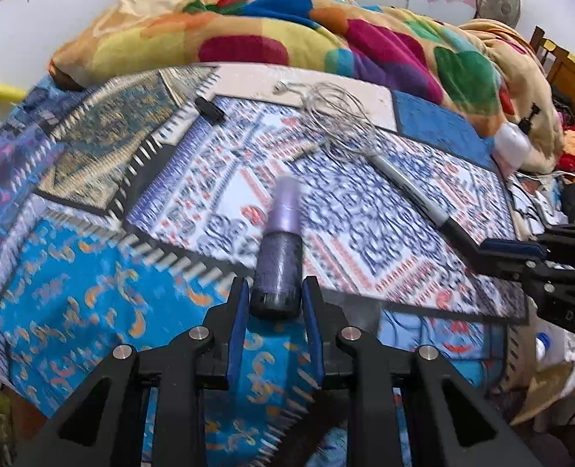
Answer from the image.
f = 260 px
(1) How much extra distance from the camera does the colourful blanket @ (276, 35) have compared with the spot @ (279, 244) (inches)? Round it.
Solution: Looks like 6 inches.
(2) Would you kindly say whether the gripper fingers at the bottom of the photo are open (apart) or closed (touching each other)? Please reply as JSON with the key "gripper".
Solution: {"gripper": "open"}
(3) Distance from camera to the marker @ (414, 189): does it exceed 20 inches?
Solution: No
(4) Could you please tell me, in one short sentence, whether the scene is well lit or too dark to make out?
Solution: The scene is well lit and easy to make out.
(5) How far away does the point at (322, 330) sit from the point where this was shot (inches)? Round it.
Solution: It's about 3 inches away.
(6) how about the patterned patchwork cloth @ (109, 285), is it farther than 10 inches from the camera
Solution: No
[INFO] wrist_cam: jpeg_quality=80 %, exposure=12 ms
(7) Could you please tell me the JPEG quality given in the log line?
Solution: 80 %
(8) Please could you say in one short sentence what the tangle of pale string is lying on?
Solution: The tangle of pale string is lying on the patterned patchwork cloth.
